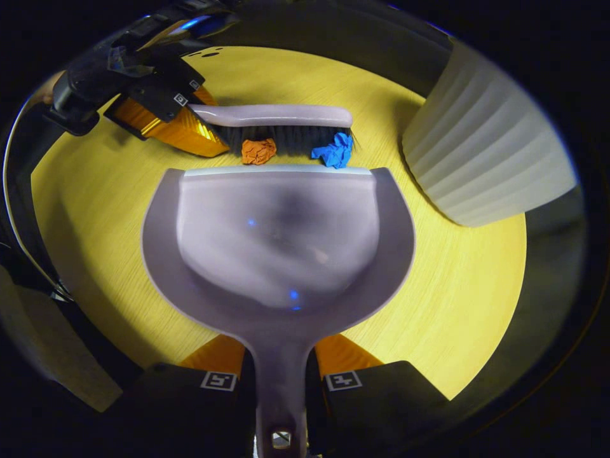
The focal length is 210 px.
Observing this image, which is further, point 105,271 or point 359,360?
point 105,271

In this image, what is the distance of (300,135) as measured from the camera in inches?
7.41

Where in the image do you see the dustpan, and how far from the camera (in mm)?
[276, 242], 165 mm

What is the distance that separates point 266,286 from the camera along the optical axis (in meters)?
0.153

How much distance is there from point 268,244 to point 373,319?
0.132 meters

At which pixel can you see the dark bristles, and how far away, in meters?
[281,137], 0.187 meters

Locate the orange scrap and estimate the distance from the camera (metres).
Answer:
[258, 151], 0.175 metres

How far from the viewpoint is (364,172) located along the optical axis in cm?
18.9

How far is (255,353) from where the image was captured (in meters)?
0.090

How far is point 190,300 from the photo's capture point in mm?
113

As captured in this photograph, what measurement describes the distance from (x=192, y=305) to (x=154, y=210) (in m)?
0.087

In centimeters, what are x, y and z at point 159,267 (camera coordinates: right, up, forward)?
(-9.8, -3.0, 11.1)

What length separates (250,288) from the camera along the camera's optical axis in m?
0.151

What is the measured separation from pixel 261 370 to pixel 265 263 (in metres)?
0.095

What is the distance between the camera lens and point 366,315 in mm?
112

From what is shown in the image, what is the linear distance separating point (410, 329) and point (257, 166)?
0.247 metres

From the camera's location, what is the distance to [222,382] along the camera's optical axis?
0.055m

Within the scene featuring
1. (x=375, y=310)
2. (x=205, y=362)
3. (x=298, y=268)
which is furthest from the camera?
(x=298, y=268)

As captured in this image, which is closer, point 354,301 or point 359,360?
point 359,360

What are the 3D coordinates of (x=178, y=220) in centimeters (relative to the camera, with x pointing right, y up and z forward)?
(-11.0, 0.9, 15.4)
